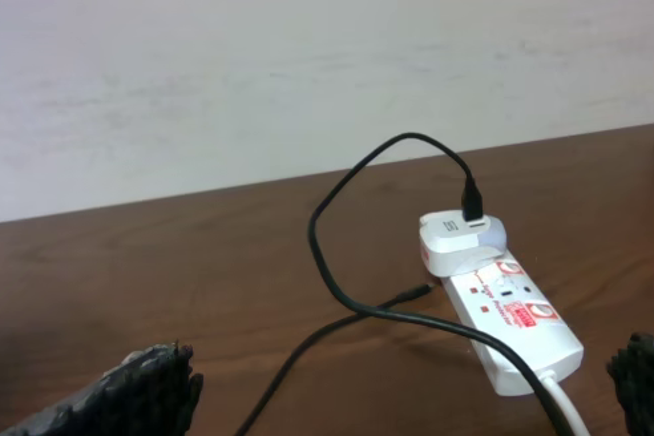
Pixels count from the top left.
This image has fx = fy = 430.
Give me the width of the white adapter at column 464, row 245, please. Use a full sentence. The white adapter at column 464, row 245 is roughly 6.6 cm across.
